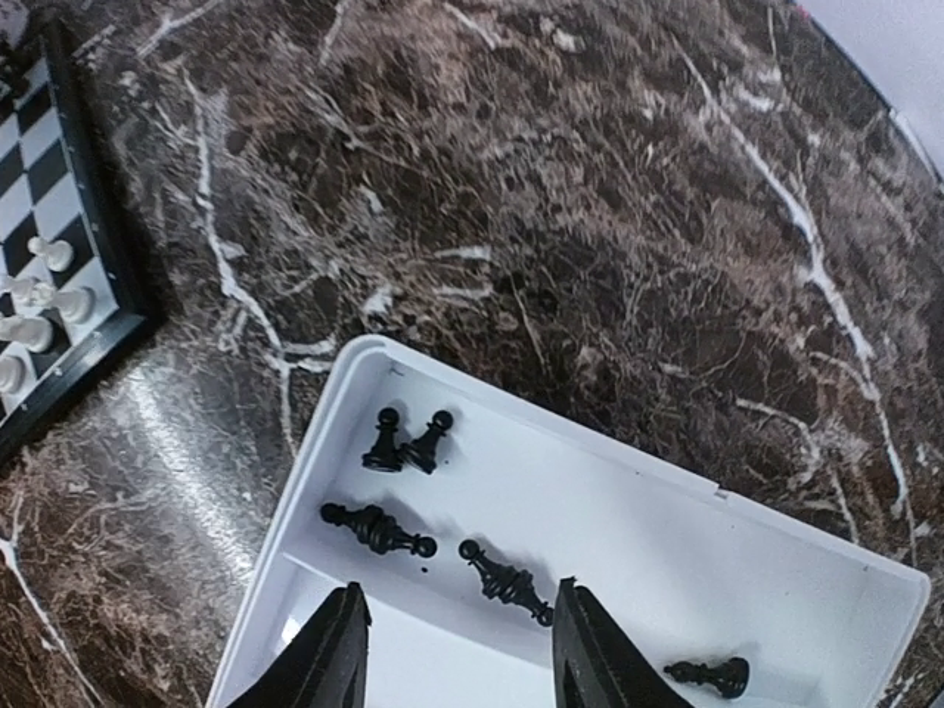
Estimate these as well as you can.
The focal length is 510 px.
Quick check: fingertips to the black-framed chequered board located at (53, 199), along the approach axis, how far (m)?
approximately 0.157 meters
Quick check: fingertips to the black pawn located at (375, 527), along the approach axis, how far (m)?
approximately 0.072 meters
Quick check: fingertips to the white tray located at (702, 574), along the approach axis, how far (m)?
approximately 0.063 meters
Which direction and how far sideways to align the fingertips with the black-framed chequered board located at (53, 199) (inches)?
left by 8.6 inches
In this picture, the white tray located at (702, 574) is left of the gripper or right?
right
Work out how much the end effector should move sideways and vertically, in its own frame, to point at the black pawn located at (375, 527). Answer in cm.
left by 3.1 centimeters / down by 4.8 centimeters
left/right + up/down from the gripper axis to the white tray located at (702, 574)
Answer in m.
right by 0.102 meters / down by 0.074 meters
